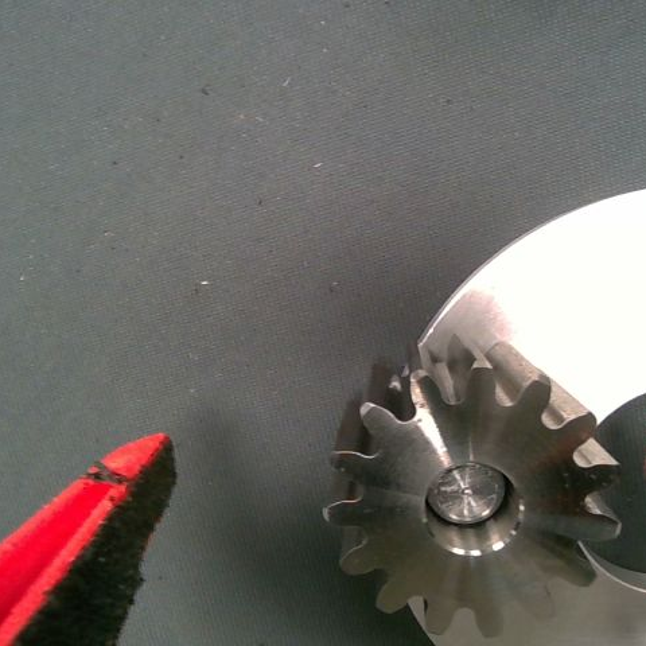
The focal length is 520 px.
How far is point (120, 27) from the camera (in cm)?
11.2
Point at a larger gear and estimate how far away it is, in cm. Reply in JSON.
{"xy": [469, 505], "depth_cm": 9.0}
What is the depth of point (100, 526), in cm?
7.1
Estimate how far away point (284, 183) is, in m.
0.12
